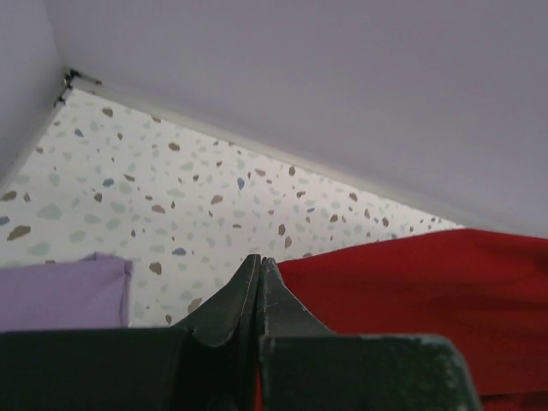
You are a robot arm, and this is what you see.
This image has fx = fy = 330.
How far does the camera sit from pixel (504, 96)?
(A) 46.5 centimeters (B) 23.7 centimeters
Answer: A
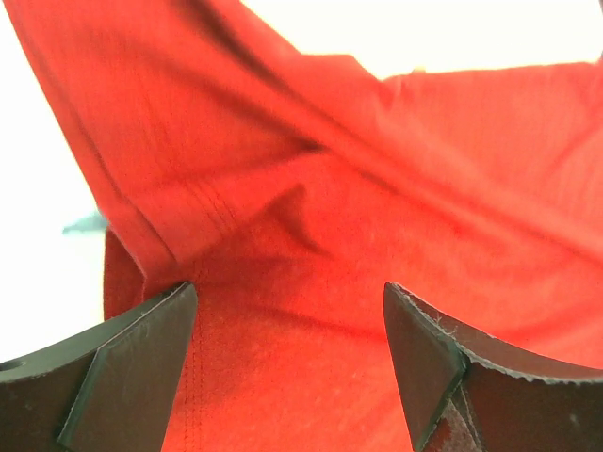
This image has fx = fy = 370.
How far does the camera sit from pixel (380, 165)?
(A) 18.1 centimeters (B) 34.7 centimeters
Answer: A
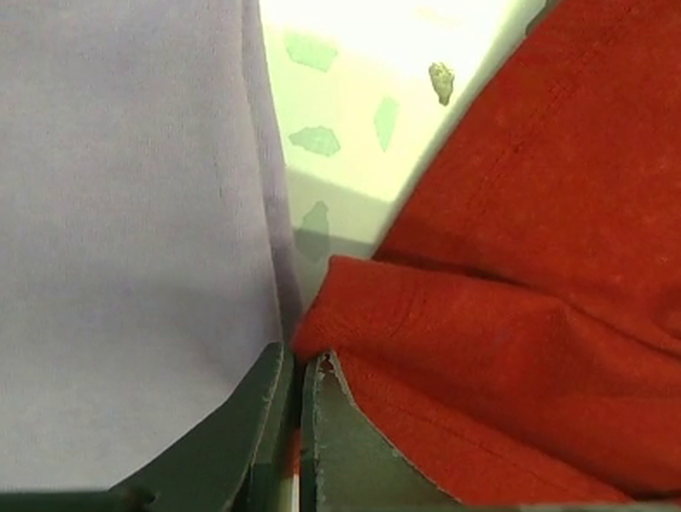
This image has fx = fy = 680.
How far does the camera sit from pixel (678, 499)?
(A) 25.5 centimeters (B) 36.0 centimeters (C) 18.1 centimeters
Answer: A
